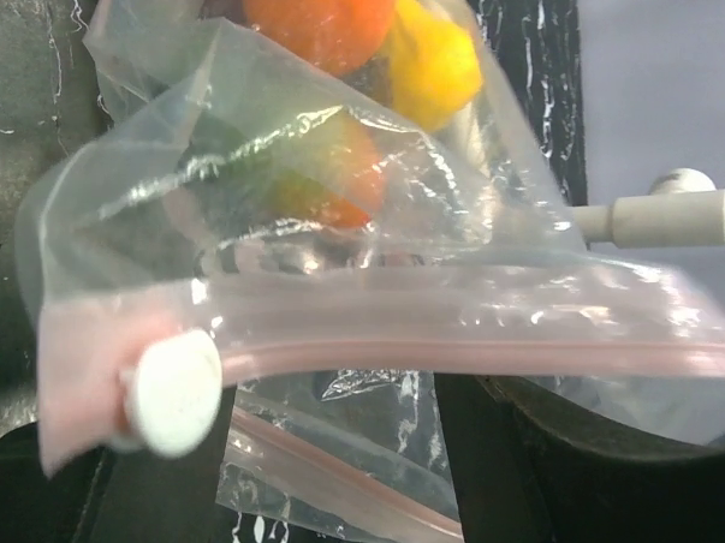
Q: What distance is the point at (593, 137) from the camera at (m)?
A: 0.668 metres
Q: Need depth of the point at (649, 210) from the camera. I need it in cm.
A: 32.8 centimetres
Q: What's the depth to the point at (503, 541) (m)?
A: 0.088 metres
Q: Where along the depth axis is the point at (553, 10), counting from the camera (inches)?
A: 22.6 inches
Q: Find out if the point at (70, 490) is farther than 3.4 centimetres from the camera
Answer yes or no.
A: yes
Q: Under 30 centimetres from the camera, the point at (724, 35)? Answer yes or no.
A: no
